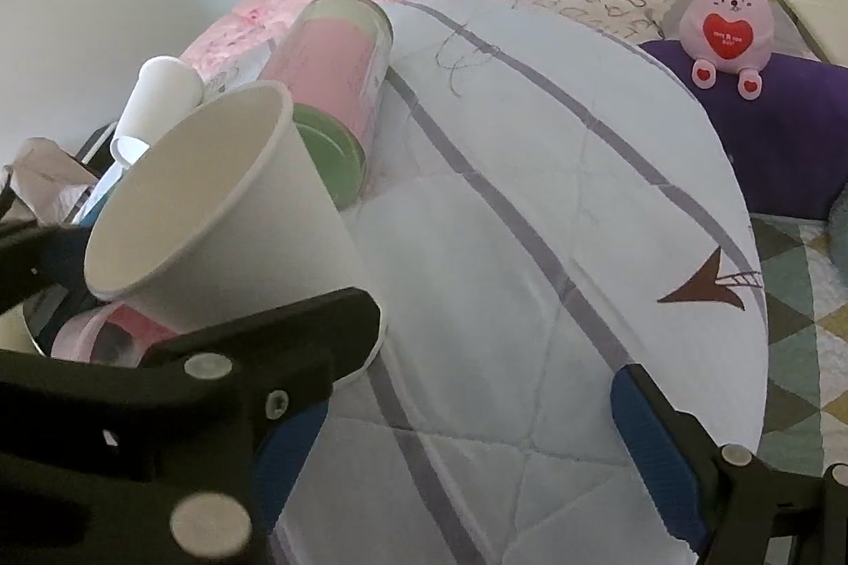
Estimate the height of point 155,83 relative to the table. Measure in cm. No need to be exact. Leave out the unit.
5
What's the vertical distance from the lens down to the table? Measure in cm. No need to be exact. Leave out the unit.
12
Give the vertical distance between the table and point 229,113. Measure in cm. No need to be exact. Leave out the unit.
8
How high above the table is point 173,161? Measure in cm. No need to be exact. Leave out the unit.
8
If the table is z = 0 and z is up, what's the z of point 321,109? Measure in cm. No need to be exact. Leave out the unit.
5
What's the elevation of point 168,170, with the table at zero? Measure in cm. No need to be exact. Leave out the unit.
7
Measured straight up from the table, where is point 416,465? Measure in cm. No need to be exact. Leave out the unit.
0
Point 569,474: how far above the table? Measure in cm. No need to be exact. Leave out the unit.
0
